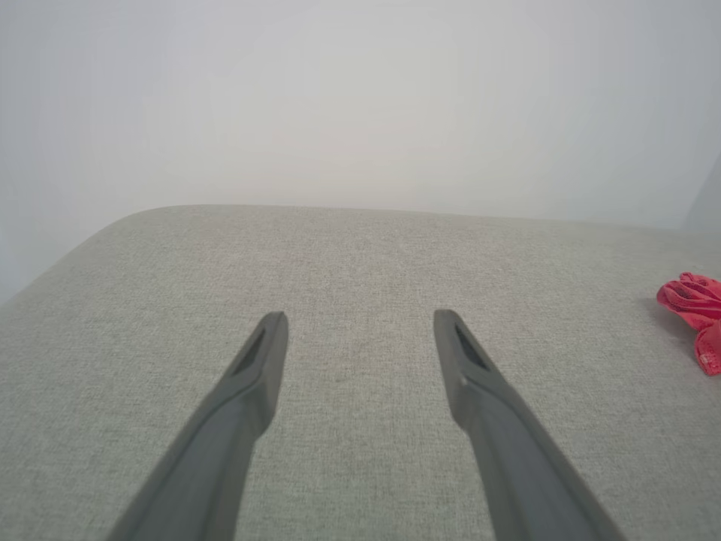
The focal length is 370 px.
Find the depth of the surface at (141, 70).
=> Estimated at 57.7 centimetres.
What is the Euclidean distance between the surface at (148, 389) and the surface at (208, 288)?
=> Estimated: 10.7 centimetres.
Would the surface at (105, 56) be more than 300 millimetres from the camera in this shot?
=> Yes
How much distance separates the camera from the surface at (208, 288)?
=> The surface at (208, 288) sits about 32.4 centimetres away.
